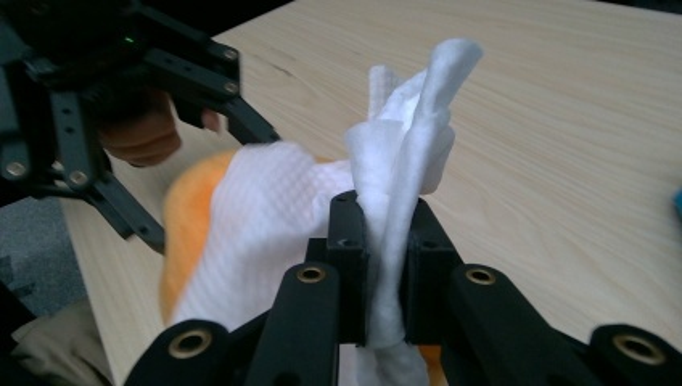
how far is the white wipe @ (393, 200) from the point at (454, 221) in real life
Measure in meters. That's roughly 0.165 meters.
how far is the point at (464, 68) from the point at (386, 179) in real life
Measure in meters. That's roughly 0.035 meters.
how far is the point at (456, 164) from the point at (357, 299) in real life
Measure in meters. That's roughly 0.222 meters.
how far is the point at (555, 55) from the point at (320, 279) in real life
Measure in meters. That's roughly 0.398 meters.
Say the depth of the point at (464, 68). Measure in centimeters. Looks like 9.1 centimeters.
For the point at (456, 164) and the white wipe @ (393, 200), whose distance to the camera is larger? I'd go with the point at (456, 164).
